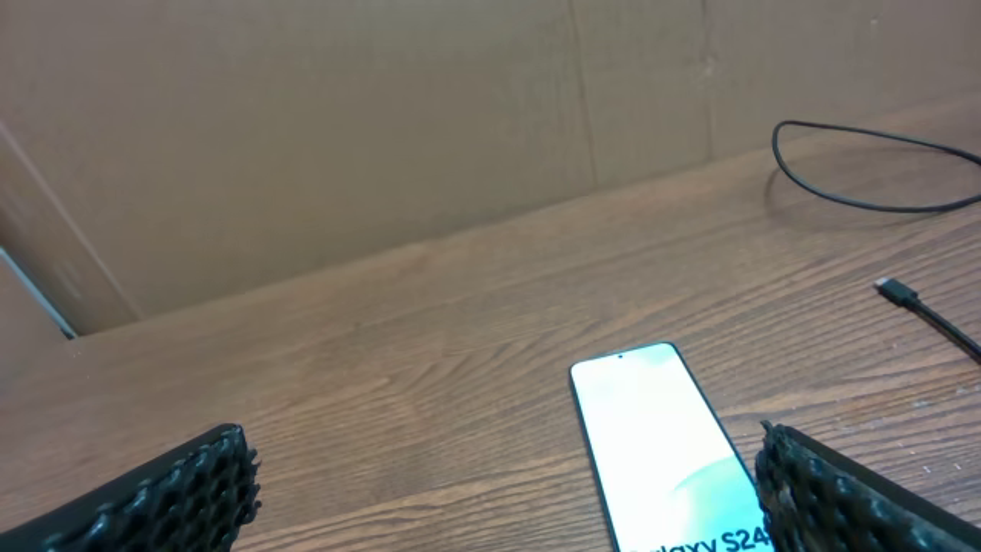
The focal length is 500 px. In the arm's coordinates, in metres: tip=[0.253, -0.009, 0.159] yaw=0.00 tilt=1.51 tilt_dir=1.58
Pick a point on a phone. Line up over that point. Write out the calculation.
Phone: pixel (672, 476)
Going straight down, the gripper lands: below the image
Error right in the image: about 0.060 m
Error up in the image: about 0.108 m
Image right, in the arm's axes = (cos(yaw), sin(yaw)) = (cos(0.00), sin(0.00)) = (1.000, 0.000)
Image up, in the arm's axes = (-sin(yaw), cos(yaw)) = (0.000, 1.000)
Move = error right * image right + error up * image up = 0.060 * (1.000, 0.000) + 0.108 * (0.000, 1.000) = (0.060, 0.108) m
Target = tip + move = (0.253, -0.009) + (0.060, 0.108) = (0.313, 0.099) m
Length of the move = sqrt(0.060^2 + 0.108^2) = 0.124 m
Lined up to begin with (within 0.02 m)? 0.124 >= 0.02, so no
